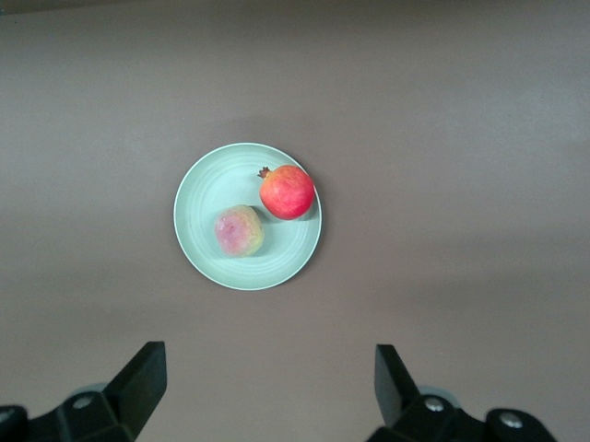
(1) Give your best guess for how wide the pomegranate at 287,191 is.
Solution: 0.078 meters
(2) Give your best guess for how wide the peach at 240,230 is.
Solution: 0.066 meters
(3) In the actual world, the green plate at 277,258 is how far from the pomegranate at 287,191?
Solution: 0.130 meters
